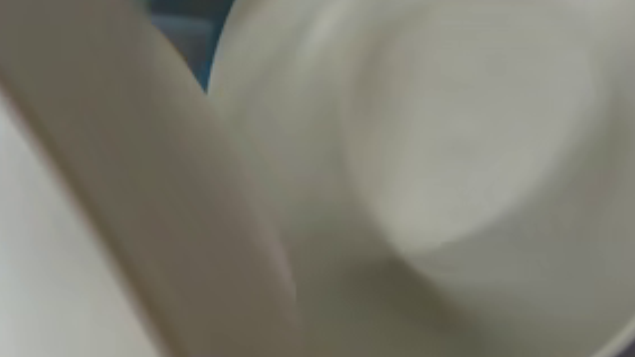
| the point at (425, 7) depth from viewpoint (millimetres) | 301 |
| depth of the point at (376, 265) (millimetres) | 305 |
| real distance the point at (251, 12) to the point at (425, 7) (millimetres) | 72 |
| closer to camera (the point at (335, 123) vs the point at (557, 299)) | point at (557, 299) |
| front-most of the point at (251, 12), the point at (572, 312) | point at (572, 312) |
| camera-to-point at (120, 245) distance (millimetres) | 61 |
